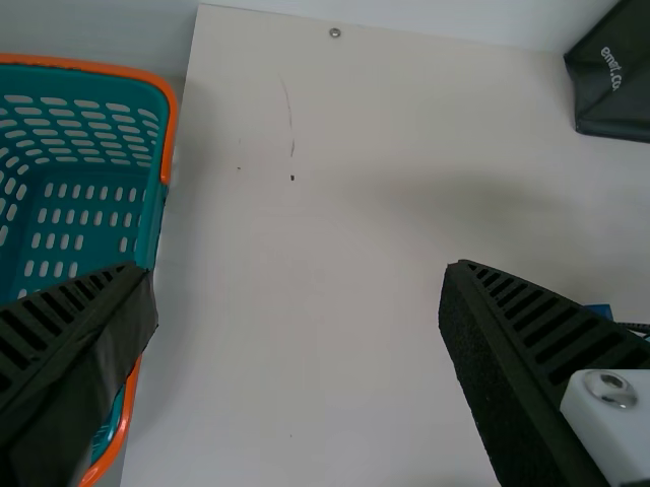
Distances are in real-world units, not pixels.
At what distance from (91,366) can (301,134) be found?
39.7 cm

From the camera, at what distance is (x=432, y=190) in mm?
449

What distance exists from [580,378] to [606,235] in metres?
0.491

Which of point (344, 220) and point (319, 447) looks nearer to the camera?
point (319, 447)

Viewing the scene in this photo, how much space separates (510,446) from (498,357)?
16mm

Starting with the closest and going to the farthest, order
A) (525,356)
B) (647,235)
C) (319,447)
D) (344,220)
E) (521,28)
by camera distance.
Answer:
1. (525,356)
2. (319,447)
3. (344,220)
4. (647,235)
5. (521,28)

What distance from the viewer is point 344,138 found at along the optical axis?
0.455 m

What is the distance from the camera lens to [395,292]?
1.338 feet

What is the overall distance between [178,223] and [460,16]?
0.420 metres

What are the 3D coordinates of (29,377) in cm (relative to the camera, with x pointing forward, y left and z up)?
(7.0, 5.2, -2.5)

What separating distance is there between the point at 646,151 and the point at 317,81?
431 millimetres

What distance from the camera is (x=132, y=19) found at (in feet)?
1.652

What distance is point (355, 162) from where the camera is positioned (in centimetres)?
44.7

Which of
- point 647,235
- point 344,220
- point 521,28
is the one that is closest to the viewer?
point 344,220

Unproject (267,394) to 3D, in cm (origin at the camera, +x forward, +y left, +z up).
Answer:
(36.3, 5.3, -14.4)

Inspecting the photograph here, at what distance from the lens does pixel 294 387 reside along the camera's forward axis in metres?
0.368

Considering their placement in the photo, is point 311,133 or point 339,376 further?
point 311,133

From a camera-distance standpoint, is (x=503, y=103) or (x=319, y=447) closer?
(x=319, y=447)

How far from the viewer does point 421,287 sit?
413 millimetres

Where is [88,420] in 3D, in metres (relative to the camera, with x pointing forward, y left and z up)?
(0.079, 0.048, -0.037)

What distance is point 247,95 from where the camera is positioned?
0.456 m

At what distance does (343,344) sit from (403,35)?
0.396 metres

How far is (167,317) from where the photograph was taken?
14.69 inches
